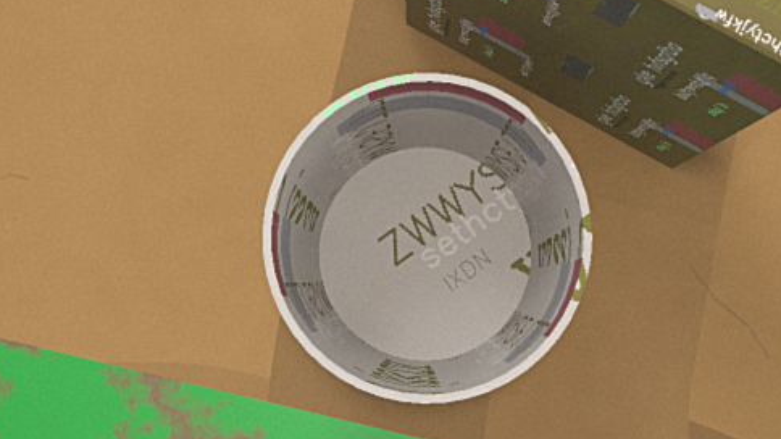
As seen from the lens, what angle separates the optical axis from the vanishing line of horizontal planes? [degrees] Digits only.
85

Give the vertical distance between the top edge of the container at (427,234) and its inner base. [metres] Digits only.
0.073

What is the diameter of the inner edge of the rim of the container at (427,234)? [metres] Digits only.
0.067

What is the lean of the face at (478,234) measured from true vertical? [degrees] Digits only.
90

